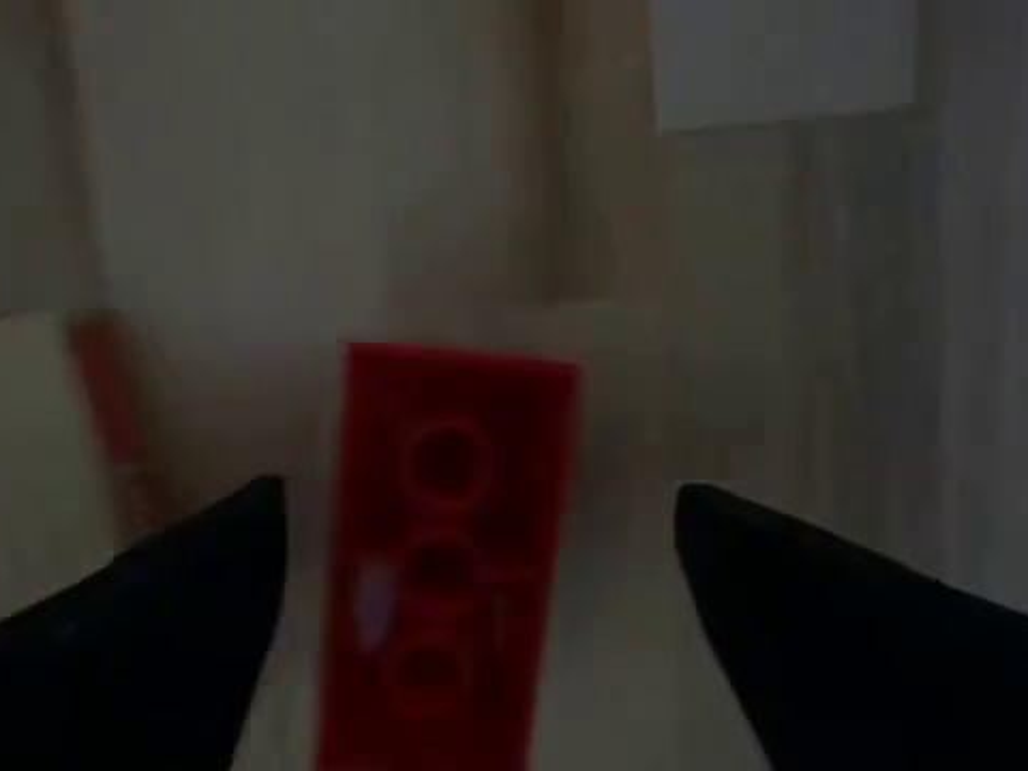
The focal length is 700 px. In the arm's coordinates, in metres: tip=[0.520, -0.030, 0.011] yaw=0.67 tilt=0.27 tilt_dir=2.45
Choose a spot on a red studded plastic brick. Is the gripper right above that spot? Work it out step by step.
Red studded plastic brick: at (457, 431)
Where the gripper would land: (490, 507)
Gap right in the image ≈ -0.005 m
Gap up in the image ≈ 0.014 m
Image right, in the arm's axes = (cos(yaw), sin(yaw)) = (cos(0.67), sin(0.67)) = (0.784, 0.621)
Image up, in the arm's axes = (-sin(yaw), cos(yaw)) = (-0.621, 0.784)
Move = gap right × image right + gap up × image up = -0.005 × (0.784, 0.621) + 0.014 × (-0.621, 0.784) = (-0.013, 0.008) m
Goal = tip + move = (0.520, -0.030) + (-0.013, 0.008) = (0.507, -0.022) m
Length of the move = √((-0.013)² + 0.008²) = 0.015 m
Lined up (within 0.02 m)? 0.015 < 0.02, so yes
